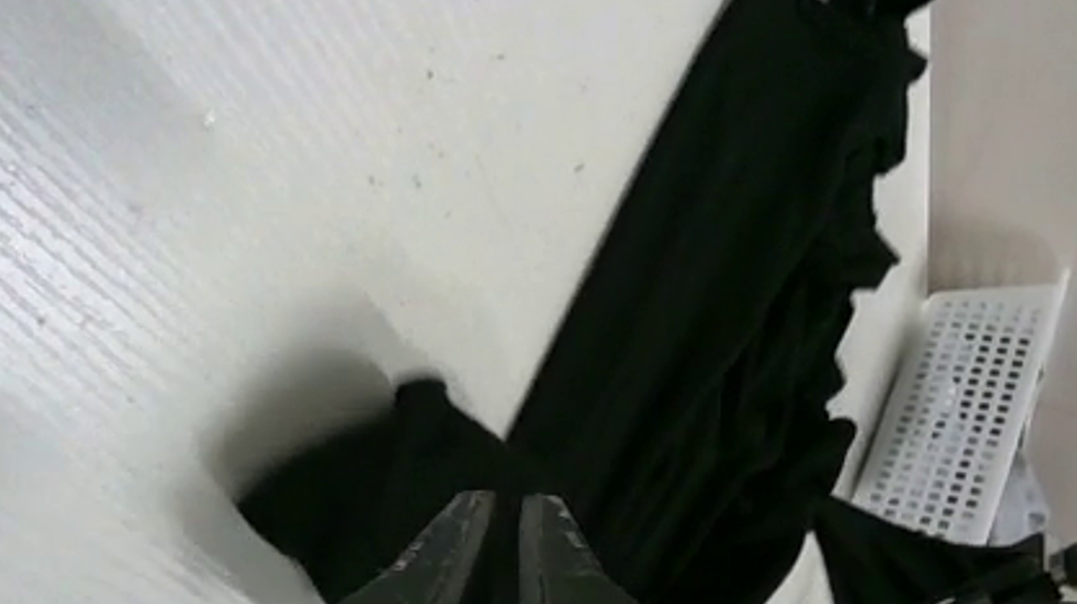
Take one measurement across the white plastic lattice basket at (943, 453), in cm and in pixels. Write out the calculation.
Real span ~ 10.7 cm
Opposite edges: (898, 376), (1027, 420)
Span in pixels = sqrt((1027 - 898)**2 + (420 - 376)**2) = 136 px
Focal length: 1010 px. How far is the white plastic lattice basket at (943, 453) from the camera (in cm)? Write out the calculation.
Distance = focal length * real span / span in pixels = 1010 * 10.7 / 136 = 79.5 cm
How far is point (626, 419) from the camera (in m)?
0.36
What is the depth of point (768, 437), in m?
0.48
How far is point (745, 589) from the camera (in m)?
0.48
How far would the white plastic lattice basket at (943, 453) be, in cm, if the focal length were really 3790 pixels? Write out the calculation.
Distance = focal length * real span / span in pixels = 3790 * 10.7 / 136 = 298.2 cm
